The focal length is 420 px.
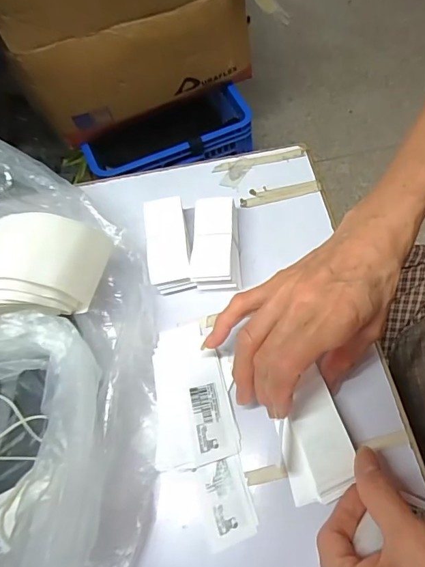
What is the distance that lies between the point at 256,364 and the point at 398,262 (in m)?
0.111

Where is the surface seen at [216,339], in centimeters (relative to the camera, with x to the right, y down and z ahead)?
(0.8, 3.7, 29.3)

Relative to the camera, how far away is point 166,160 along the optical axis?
104.8 centimetres

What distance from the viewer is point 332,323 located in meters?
0.230

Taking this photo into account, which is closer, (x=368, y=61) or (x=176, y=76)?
(x=176, y=76)

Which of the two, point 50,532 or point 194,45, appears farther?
point 194,45

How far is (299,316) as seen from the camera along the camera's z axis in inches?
9.61

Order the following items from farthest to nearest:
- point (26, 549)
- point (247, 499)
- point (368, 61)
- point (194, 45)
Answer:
point (368, 61)
point (194, 45)
point (247, 499)
point (26, 549)

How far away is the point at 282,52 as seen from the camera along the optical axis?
1.467 m

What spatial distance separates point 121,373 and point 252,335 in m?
0.101

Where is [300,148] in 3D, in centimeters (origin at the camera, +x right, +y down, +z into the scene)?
(9.1, -13.4, 39.6)

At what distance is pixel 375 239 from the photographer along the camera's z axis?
25.6 centimetres

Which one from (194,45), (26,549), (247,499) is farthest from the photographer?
(194,45)

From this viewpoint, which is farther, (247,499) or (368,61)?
(368,61)

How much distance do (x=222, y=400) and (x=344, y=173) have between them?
1.161m

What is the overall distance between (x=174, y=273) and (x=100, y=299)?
63mm

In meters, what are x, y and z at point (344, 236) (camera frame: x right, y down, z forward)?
(0.092, -0.033, 0.270)

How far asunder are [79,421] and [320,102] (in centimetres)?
143.0

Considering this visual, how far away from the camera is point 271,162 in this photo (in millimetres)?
396

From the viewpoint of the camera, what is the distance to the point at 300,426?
0.273 m

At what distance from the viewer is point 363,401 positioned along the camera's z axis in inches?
11.55

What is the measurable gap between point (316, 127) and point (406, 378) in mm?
1194

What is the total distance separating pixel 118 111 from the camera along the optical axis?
1.016 meters
